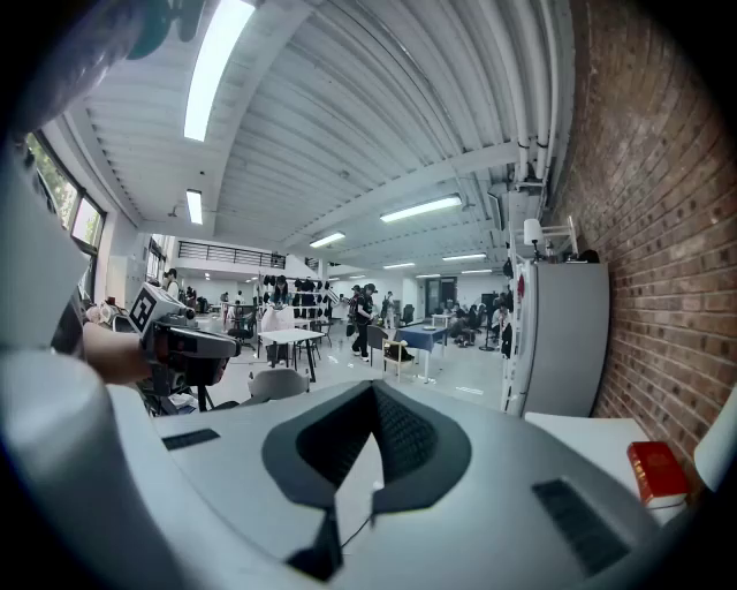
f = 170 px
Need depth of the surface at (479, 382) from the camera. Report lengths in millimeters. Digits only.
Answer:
2357
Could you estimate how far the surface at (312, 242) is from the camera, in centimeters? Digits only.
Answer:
384
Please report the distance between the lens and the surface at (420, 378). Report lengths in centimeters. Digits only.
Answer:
260
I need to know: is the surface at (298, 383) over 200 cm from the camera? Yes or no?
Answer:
no
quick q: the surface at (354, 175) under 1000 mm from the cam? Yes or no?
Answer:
no
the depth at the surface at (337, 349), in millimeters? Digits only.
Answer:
4134
